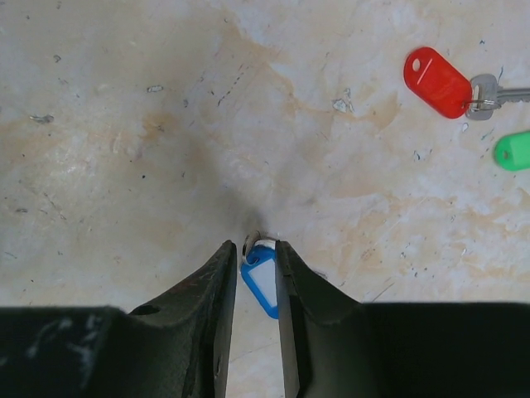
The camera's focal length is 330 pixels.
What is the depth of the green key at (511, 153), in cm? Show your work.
Actual size ≈ 2.2 cm
Edges: (511, 134), (511, 171)
Size in the image = 171 - 134 = 37 px
Distance = focal length · actual size / size in the image = 330 · 2.2 / 37 = 19.6 cm
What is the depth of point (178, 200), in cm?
14.7
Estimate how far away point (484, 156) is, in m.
0.198
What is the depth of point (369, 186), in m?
0.177
